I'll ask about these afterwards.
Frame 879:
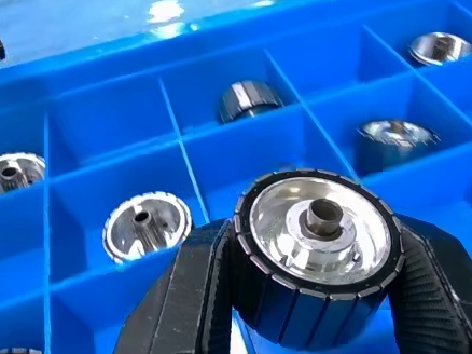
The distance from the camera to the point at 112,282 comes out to 14 cm.
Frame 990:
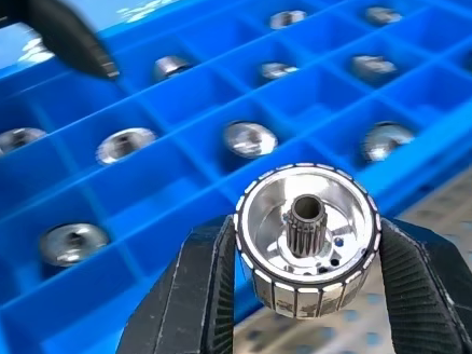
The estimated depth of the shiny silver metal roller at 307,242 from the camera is 10 cm.
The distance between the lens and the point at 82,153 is 27 cm.
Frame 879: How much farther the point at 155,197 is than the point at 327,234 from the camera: 9 cm.
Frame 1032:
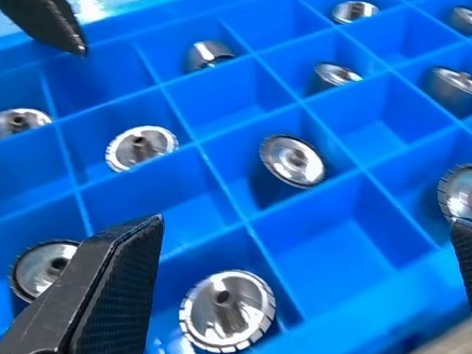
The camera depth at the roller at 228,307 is 15 cm.
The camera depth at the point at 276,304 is 15 cm.
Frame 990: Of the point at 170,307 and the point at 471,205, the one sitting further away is the point at 471,205.
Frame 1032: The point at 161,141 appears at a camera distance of 21 cm.
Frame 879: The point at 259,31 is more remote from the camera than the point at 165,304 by 13 cm.
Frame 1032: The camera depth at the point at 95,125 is 22 cm.
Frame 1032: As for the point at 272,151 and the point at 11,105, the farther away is the point at 11,105.
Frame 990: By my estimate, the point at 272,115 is 25 cm from the camera.
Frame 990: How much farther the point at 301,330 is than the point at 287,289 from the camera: 10 cm.
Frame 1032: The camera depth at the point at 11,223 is 17 cm.
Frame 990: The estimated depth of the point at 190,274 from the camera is 7 cm.
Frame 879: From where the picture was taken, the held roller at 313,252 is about 8 cm away.
